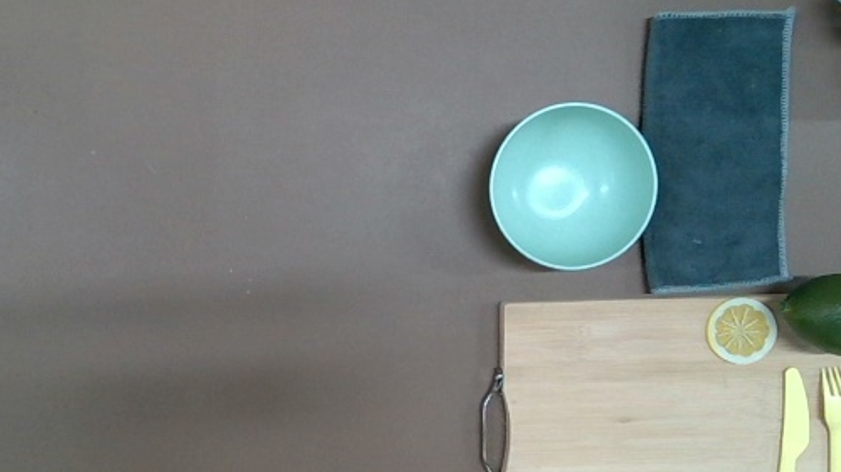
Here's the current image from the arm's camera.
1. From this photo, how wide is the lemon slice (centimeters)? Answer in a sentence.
The span of the lemon slice from edge to edge is 5.9 cm.
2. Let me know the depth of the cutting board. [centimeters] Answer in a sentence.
The cutting board sits 57.5 cm from the camera.
